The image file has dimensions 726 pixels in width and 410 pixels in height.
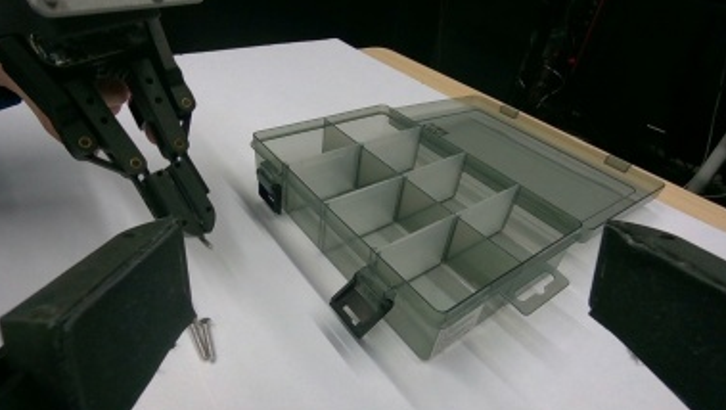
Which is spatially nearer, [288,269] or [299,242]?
[288,269]

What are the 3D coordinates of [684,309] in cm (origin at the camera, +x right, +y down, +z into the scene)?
(5.2, 1.7, 6.8)

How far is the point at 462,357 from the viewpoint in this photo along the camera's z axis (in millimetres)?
221

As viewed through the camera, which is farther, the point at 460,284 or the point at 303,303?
the point at 460,284

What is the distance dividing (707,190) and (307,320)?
1752mm

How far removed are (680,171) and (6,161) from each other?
199.4 cm

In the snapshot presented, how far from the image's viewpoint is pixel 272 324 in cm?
22.4

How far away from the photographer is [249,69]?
51.6 cm

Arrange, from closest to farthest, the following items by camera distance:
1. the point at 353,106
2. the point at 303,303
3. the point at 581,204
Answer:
the point at 303,303, the point at 581,204, the point at 353,106

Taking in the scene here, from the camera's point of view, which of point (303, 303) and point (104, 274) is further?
point (303, 303)

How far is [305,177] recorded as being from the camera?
0.293m

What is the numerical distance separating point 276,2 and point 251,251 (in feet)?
3.613

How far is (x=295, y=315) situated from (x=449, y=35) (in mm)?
1605

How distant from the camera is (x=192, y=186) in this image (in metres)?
0.211

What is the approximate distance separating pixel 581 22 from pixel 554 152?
1.619 m

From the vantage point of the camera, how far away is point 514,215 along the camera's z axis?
0.298 metres

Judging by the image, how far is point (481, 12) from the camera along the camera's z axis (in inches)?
60.36

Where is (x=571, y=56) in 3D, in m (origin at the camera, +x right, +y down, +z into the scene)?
(0.885, -0.630, 1.781)

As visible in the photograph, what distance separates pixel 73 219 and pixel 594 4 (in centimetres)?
194.4

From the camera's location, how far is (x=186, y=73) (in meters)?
0.483

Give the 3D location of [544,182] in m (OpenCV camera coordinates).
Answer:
(0.160, -0.019, 0.369)

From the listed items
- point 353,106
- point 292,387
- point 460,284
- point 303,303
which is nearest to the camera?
point 292,387

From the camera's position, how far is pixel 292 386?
19.8 centimetres
